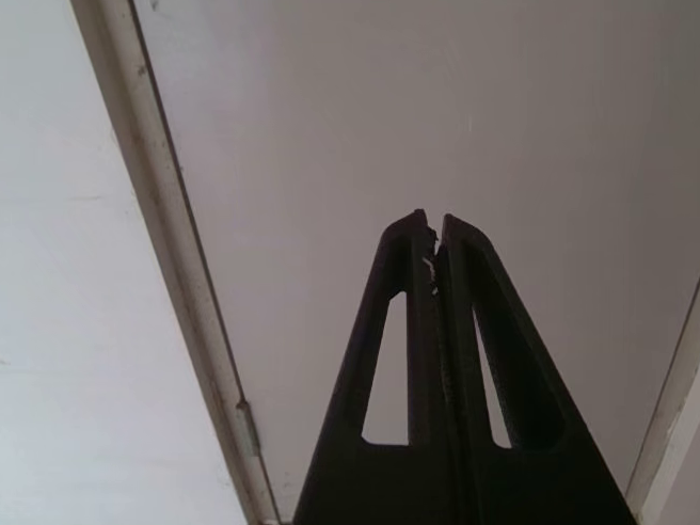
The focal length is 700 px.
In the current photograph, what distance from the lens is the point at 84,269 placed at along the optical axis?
0.672 m

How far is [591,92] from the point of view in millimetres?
564

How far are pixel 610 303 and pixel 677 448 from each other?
27.1cm

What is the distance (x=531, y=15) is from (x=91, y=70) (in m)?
0.342

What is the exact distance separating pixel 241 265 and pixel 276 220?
7.1 cm

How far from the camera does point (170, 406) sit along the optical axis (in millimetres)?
809

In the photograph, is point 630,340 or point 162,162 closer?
point 162,162

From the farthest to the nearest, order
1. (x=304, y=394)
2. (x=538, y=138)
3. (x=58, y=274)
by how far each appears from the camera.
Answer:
1. (x=304, y=394)
2. (x=58, y=274)
3. (x=538, y=138)

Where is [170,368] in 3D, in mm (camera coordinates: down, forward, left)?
(116, 763, 197)

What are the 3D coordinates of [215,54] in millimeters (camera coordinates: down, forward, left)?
(-167, 555, 107)

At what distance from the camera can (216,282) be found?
0.717 meters

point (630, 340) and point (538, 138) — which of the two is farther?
point (630, 340)

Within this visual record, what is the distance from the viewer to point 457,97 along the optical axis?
0.570 meters

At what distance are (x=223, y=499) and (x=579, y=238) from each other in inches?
23.50

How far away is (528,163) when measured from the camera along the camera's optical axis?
610 mm

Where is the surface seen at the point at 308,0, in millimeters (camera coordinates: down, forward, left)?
(-199, 523, 30)

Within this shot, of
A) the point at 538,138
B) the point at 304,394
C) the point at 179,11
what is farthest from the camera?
the point at 304,394

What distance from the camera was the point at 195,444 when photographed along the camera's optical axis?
857 millimetres

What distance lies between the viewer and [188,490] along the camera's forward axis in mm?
927

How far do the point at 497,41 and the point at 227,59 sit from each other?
21.5 cm

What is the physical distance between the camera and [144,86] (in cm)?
57.6

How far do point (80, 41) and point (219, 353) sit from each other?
384 millimetres

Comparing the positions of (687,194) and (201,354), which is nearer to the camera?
(687,194)
